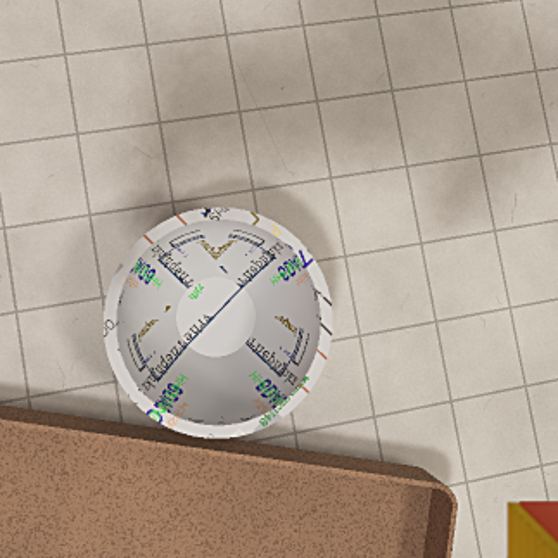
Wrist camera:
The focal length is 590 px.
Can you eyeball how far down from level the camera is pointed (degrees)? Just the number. 82
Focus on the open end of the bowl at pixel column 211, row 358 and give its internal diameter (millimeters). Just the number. 76
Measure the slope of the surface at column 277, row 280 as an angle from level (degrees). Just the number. 58
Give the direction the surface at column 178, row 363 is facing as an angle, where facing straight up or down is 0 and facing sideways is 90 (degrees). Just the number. 54
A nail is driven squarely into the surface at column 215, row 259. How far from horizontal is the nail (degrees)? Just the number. 36
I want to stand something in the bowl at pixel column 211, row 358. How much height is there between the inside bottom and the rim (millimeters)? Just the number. 39
